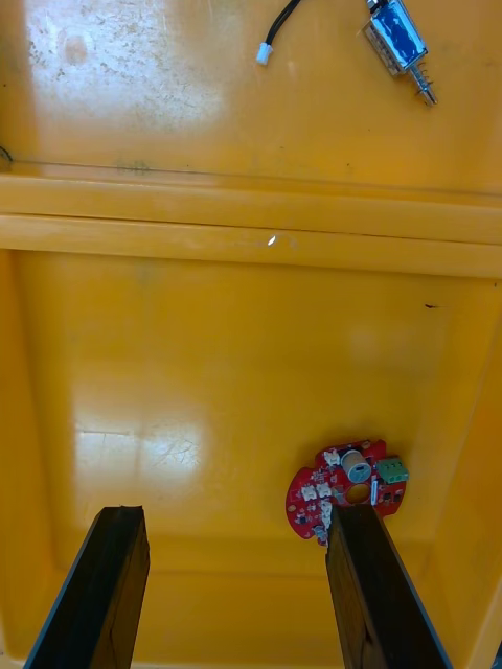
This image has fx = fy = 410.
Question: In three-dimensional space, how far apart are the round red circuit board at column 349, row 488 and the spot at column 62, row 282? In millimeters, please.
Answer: That's roughly 233 millimeters.

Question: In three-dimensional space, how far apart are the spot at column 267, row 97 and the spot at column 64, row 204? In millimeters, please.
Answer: That's roughly 119 millimeters.

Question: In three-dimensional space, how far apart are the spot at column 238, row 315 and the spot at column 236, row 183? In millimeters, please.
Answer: That's roughly 78 millimeters.

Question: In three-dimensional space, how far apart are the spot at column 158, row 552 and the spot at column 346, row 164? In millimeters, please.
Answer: That's roughly 312 millimeters.

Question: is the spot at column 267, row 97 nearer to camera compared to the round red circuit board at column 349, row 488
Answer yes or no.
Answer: Yes

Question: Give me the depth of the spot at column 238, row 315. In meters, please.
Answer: About 0.254 meters from the camera.

